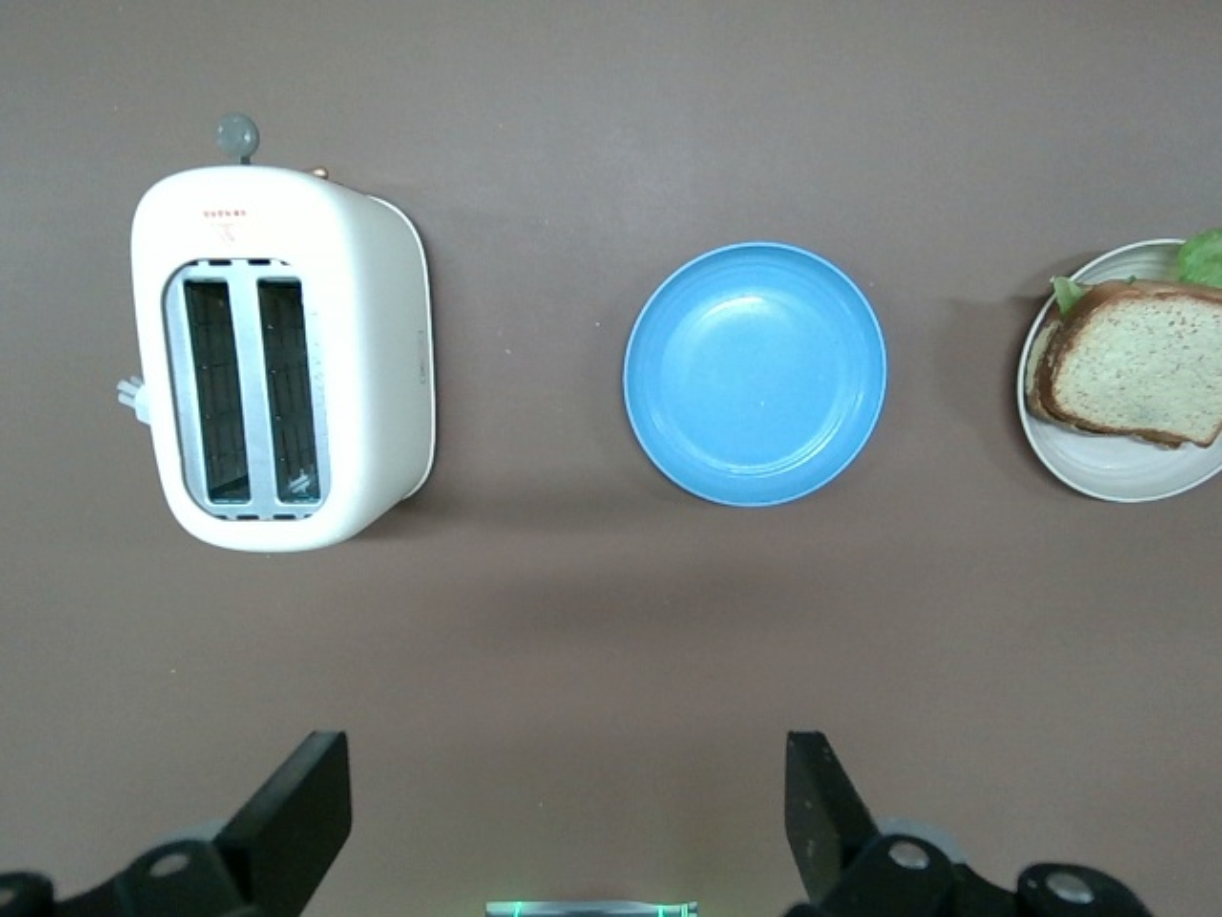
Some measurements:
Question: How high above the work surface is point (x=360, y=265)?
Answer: 15.0 cm

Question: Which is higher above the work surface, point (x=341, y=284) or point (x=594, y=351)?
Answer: Point (x=341, y=284)

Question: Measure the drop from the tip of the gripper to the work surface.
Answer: 43.7 cm

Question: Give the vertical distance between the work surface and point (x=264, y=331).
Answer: 15.4 cm

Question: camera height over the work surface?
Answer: 58.5 cm

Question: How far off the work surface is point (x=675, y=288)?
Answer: 1.6 cm

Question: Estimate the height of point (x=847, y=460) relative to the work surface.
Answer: 2.4 cm

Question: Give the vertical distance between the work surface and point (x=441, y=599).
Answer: 0.0 cm

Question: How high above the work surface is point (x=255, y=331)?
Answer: 16.0 cm

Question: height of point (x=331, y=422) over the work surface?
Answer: 16.4 cm

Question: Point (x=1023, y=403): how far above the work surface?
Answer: 1.5 cm

